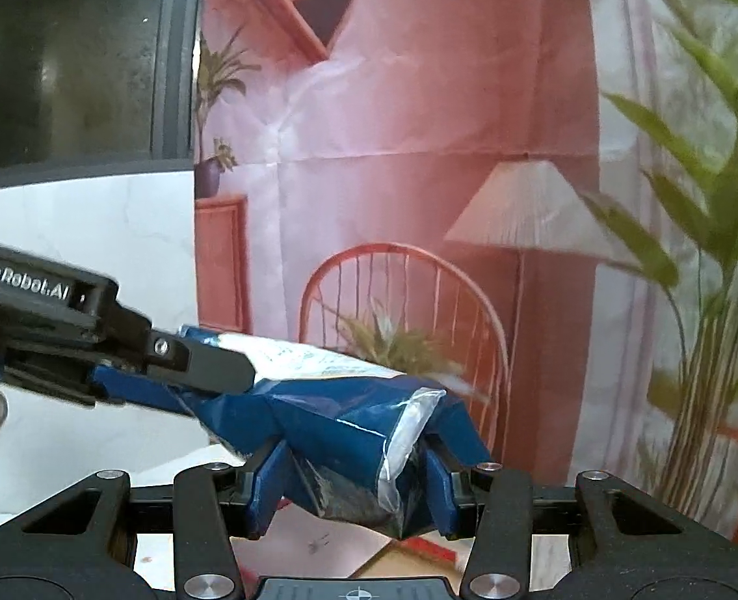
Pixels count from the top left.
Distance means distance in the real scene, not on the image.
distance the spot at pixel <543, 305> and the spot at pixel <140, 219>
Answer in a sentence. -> I'd say 1039 mm.
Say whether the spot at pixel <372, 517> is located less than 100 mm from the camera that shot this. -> no
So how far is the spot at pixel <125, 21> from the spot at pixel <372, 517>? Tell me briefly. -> About 1644 mm.
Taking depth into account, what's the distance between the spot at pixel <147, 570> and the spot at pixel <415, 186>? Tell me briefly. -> Roughly 637 mm.
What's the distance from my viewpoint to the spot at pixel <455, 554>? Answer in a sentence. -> The depth is 442 mm.
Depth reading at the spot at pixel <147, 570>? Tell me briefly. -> About 427 mm from the camera.
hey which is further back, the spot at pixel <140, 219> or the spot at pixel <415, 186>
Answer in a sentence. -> The spot at pixel <140, 219> lies farther out.
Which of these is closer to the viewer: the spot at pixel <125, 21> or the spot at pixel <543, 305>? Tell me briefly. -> Should be the spot at pixel <543, 305>.
